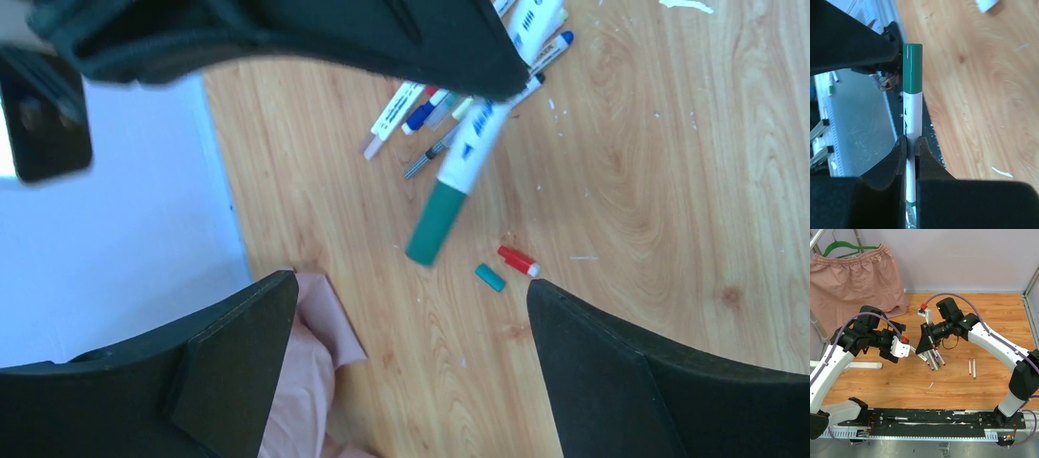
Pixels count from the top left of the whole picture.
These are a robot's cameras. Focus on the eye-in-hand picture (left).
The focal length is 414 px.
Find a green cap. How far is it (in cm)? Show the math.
Position in the image: (438, 217)
Opposite edges: (415, 261), (451, 188)
Size in the image = sqrt((451 - 415)^2 + (261 - 188)^2) = 81 px
Actual size: about 3.0 cm
Depth = focal length * actual size / size in the image = 414 * 3.0 / 81 = 15.3 cm
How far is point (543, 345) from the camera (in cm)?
13.1
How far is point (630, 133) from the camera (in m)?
0.313
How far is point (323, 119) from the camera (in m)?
0.492
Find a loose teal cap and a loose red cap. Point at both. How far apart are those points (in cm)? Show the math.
Loose teal cap: pixel (489, 278), depth: about 39.5 cm
Loose red cap: pixel (517, 262), depth: about 37.1 cm
Gap across the image: about 2.7 cm
Depth gap = 39.5 - 37.1 = 2.4 cm
Straight-line distance = sqrt(gap across the image^2 + depth gap^2) = sqrt(2.7^2 + 2.4^2) = 3.6 cm
